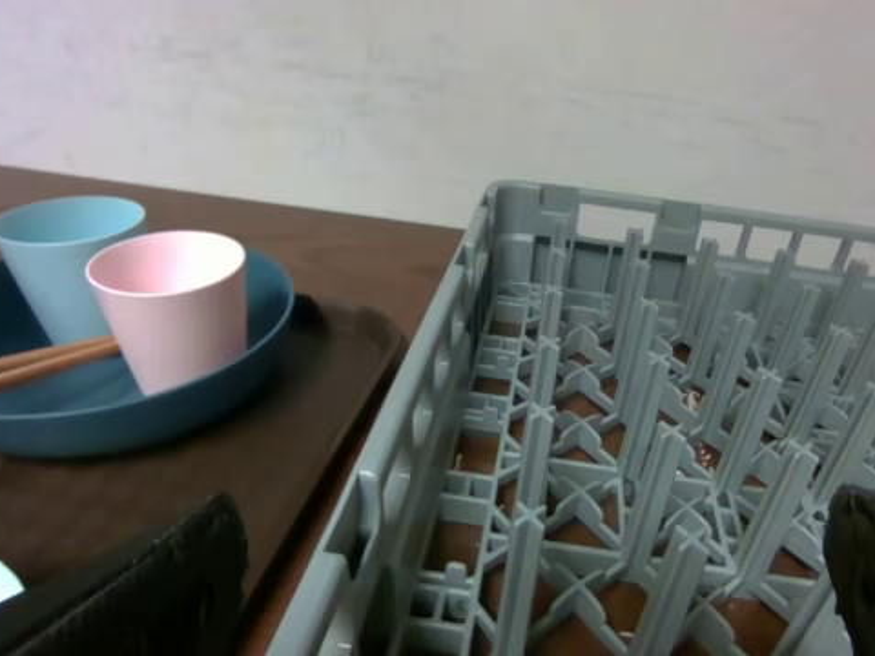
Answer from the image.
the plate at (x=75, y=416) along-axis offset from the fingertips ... 153 mm
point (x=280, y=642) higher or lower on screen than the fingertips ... Lower
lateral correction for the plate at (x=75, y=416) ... Left
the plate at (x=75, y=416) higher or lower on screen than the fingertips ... Higher
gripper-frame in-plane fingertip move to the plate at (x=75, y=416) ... Left: 204 mm, down: 77 mm
